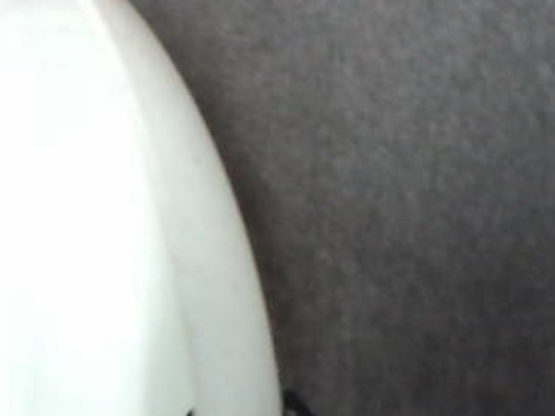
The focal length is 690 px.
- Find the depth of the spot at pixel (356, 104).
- 14.6 centimetres
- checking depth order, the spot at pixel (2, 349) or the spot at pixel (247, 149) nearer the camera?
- the spot at pixel (247, 149)
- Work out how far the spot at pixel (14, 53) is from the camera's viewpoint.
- 17.8 centimetres
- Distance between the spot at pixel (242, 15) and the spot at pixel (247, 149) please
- 3.0 centimetres
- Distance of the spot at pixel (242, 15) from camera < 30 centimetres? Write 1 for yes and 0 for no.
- 1
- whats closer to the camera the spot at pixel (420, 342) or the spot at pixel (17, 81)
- the spot at pixel (420, 342)
